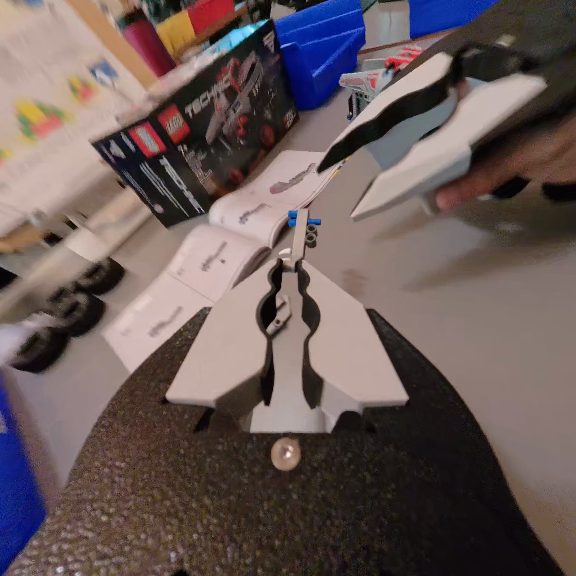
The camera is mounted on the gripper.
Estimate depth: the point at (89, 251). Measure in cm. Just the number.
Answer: 43.1
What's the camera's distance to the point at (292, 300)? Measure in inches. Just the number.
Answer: 9.5
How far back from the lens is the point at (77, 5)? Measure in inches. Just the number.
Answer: 12.8
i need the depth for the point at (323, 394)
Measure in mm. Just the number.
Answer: 70
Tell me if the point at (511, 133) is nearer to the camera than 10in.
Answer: Yes
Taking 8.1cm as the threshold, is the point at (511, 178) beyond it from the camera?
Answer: Yes
